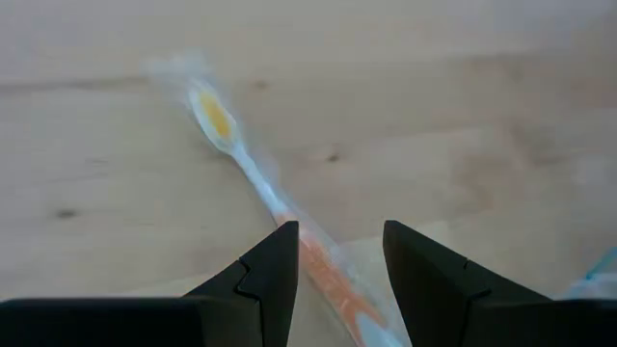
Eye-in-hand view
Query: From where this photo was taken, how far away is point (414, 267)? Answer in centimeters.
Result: That's 8.0 centimeters.
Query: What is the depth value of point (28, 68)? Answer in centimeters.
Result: Looks like 13.4 centimeters.
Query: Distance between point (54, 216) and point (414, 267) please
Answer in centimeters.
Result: 13.1 centimeters
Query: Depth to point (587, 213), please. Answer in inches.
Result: It's 6.8 inches away.
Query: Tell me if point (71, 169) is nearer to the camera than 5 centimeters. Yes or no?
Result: No
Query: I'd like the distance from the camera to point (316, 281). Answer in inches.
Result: It's about 5.1 inches away.
